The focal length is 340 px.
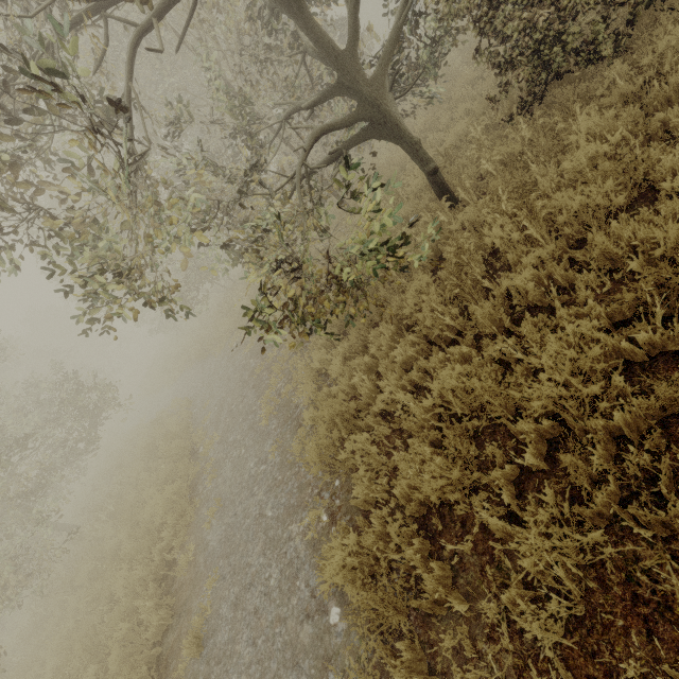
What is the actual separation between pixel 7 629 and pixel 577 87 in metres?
22.7

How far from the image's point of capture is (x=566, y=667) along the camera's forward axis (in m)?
2.16

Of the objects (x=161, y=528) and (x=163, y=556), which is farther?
(x=161, y=528)

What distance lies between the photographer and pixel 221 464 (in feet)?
25.9

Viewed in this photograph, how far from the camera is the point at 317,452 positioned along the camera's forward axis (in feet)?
14.6

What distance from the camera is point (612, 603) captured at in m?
2.17

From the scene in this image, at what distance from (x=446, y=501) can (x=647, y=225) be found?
3.09 meters

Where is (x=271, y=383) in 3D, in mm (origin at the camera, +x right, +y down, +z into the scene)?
(-1642, 1057, 8148)

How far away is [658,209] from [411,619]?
4.60m

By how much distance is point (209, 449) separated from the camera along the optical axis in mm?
9000

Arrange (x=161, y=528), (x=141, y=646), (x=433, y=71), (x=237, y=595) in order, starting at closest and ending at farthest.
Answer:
(x=237, y=595) < (x=141, y=646) < (x=433, y=71) < (x=161, y=528)

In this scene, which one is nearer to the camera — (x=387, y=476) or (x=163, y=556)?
(x=387, y=476)

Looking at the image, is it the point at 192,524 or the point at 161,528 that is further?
the point at 161,528

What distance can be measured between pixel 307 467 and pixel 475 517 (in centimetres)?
283

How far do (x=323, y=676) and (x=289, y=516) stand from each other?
195 centimetres

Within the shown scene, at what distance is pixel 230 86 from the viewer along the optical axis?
8.26 meters

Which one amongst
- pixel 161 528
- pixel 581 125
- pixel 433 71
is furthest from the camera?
pixel 161 528

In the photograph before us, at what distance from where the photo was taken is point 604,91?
4.75 meters

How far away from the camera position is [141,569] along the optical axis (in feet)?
22.2

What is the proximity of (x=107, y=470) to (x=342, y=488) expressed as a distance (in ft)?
49.7

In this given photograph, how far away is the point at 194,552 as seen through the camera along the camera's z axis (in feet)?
21.3

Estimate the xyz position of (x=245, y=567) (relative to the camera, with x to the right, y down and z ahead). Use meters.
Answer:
(-1.41, 3.42, 5.10)
